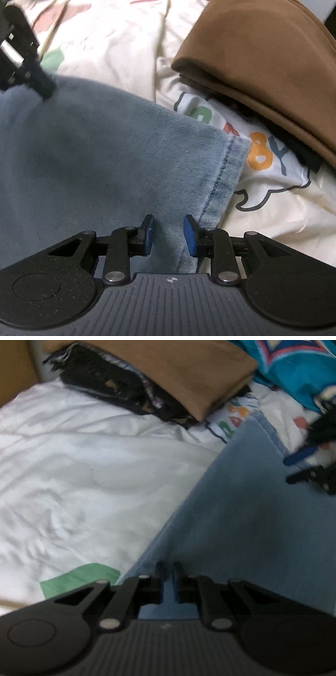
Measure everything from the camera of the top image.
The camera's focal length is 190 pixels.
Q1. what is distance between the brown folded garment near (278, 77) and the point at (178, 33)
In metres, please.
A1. My estimate is 0.197 m.

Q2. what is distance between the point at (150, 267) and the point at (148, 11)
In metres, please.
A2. My estimate is 0.433 m.

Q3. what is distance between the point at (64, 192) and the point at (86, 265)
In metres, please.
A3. My estimate is 0.104 m.

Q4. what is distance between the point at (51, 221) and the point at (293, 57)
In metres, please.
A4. My estimate is 0.287 m.

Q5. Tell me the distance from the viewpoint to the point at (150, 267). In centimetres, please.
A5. About 13.3 cm.

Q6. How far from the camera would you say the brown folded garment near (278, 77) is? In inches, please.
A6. 6.2 in, roughly.

